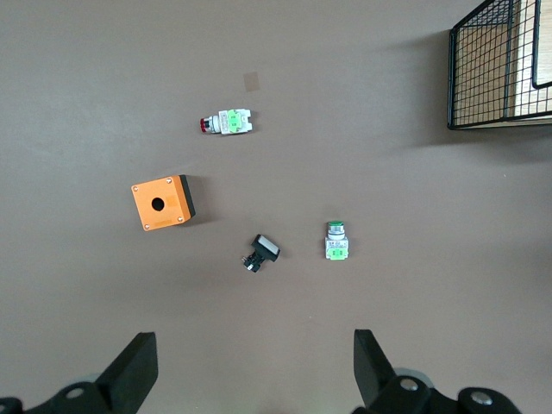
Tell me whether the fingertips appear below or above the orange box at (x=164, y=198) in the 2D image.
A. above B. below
B
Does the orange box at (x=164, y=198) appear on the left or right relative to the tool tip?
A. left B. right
A
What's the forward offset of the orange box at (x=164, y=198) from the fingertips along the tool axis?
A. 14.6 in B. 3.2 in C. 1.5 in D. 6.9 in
A
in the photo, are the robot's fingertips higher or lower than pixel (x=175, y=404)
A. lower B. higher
B
